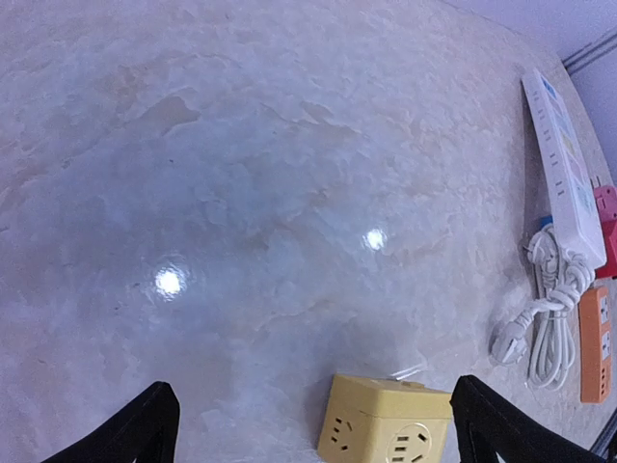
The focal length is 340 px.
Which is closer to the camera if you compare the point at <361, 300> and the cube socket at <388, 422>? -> The cube socket at <388, 422>
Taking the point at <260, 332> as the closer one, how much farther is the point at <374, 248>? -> 4.2cm
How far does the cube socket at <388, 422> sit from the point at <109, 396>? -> 15.9cm
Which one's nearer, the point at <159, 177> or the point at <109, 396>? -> The point at <109, 396>
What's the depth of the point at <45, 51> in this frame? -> 18.4cm
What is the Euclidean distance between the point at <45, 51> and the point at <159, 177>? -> 15.5cm
